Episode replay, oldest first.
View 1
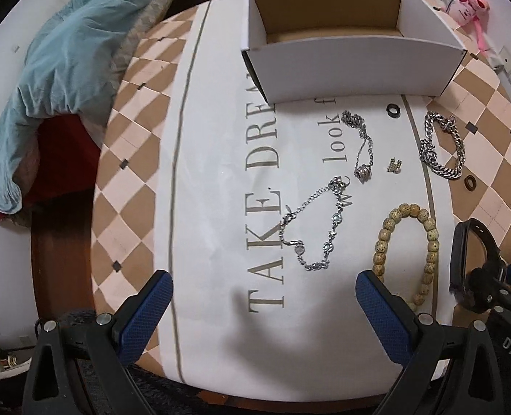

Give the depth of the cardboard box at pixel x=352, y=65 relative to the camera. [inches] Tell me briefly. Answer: Maybe 5.2in.
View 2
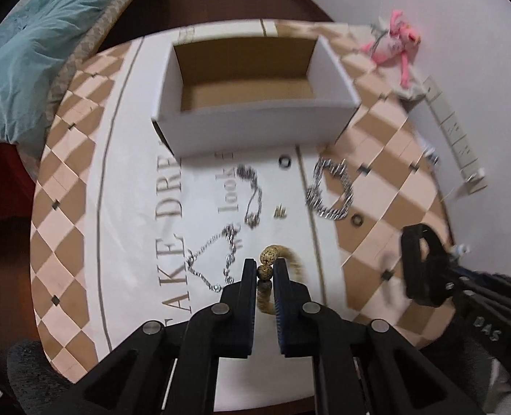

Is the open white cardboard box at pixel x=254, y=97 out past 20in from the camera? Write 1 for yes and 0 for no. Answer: 0
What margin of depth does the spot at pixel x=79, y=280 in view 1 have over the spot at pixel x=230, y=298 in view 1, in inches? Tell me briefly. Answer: 25.4in more distance.
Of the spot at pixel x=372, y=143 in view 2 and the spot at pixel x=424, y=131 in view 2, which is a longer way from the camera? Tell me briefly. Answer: The spot at pixel x=424, y=131 in view 2 is the more distant one.
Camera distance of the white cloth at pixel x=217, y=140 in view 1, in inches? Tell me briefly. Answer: Somewhere near 7.7in.
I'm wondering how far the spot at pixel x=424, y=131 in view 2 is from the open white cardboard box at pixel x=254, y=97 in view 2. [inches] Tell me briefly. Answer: My estimate is 30.7in.
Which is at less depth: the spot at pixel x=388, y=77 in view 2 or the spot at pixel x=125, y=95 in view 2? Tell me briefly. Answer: The spot at pixel x=125, y=95 in view 2 sits closer.
